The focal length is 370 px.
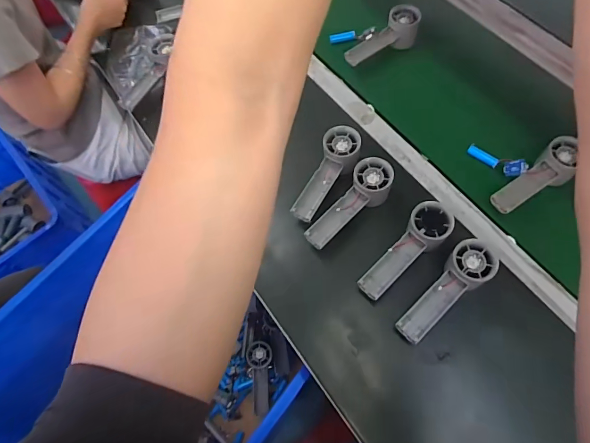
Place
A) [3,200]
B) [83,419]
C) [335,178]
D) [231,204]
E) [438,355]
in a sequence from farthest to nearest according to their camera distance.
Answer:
[3,200]
[335,178]
[438,355]
[83,419]
[231,204]

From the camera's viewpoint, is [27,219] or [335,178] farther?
[27,219]

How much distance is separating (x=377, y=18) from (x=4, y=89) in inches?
25.84

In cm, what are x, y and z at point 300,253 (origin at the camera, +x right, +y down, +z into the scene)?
(1.0, 4.8, 55.5)

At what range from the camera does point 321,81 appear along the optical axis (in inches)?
27.08

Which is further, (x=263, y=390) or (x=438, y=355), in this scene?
(x=263, y=390)

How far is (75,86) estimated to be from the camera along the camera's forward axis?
0.733 meters

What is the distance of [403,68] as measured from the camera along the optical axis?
676 millimetres

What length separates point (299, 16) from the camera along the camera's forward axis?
7.19 inches

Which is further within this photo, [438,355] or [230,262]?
[438,355]

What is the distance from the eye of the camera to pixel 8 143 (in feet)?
3.621

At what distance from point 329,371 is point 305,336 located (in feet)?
0.181

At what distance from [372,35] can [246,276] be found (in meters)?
0.643

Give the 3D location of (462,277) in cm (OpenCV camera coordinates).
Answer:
(21.7, 7.2, 46.7)

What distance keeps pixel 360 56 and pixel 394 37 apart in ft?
0.263

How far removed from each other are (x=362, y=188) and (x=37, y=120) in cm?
61.5

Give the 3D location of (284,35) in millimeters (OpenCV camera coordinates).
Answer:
(-4, -89, 180)

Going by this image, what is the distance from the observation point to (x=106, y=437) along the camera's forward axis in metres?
0.232

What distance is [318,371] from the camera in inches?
19.39

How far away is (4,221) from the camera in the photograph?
52.77 inches

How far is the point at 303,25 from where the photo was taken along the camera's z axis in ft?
0.615

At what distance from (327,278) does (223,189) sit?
0.402m

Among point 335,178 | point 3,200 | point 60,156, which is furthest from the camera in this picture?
point 3,200
